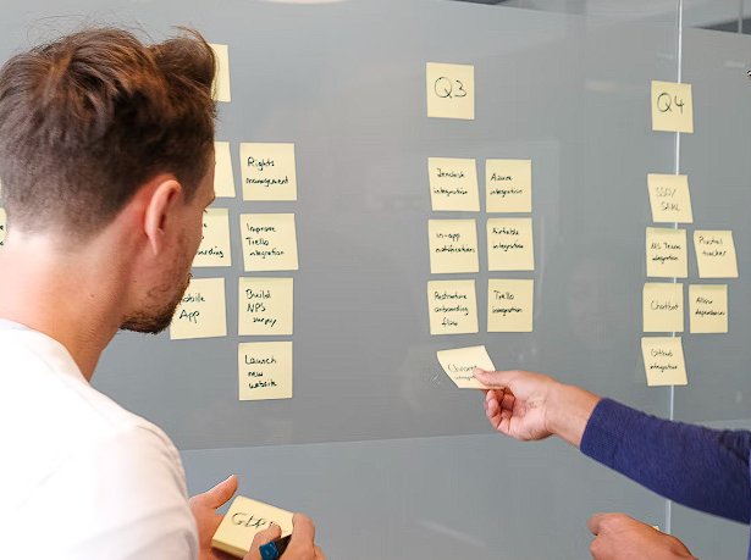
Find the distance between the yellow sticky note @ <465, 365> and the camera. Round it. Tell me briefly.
1.7 m or so.

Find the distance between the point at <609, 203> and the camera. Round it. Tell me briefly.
2.0 m or so.

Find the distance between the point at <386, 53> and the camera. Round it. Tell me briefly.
1.9 m or so.

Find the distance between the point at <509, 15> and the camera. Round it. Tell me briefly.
1.9 m or so.

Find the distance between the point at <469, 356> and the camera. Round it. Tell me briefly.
1.8 m or so.

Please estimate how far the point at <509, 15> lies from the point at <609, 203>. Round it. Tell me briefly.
My estimate is 0.3 m.

